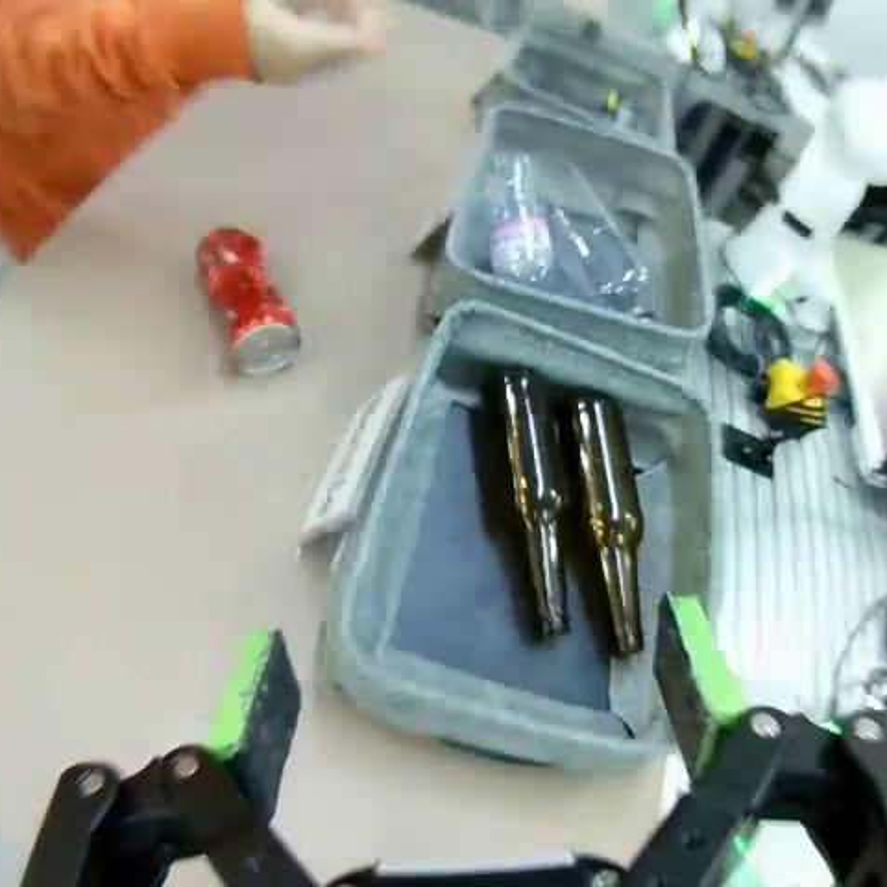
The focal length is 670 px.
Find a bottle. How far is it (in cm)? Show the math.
Position in the image: (612, 507)
Edges: (588, 394), (640, 649)
Size in the image = √((640 - 588)² + (649 - 394)²) = 260 px
Real size ≈ 18.9 cm
Depth = focal length × real size / size in the image = 670 × 18.9 / 260 = 48.7 cm
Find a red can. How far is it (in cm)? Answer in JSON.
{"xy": [257, 324], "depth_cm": 44.9}
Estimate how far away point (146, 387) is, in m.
0.452
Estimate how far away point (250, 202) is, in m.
0.583
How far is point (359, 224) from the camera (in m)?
0.605
